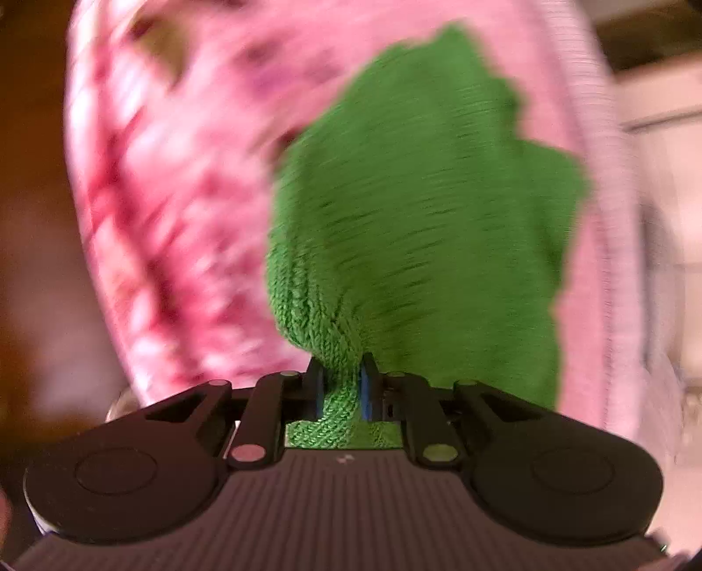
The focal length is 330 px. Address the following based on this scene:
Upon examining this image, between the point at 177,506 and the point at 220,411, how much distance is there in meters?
0.04

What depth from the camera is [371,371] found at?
116mm

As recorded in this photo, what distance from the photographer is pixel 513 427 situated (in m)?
0.07

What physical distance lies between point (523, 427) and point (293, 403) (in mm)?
66

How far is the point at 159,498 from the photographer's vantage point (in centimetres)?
4.4

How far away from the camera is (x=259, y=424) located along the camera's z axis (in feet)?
0.24

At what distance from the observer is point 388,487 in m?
0.05

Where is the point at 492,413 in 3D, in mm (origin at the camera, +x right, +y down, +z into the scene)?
(38, 32, 74)

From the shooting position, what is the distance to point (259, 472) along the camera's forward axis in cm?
5.6

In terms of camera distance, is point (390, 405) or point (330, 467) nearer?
point (330, 467)

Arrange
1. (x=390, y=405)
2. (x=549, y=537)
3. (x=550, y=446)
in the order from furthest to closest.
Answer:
(x=390, y=405) > (x=550, y=446) > (x=549, y=537)

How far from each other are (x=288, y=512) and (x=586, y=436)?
6.8cm

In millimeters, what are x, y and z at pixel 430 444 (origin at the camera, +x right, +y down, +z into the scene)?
(19, 34, 65)

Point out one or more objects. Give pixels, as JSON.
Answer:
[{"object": "pink blanket", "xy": [176, 220]}, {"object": "green knit sweater", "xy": [421, 229]}]

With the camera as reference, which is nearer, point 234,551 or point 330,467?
point 234,551

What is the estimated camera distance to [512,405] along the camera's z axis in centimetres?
8.0

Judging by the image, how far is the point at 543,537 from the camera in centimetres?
3.5
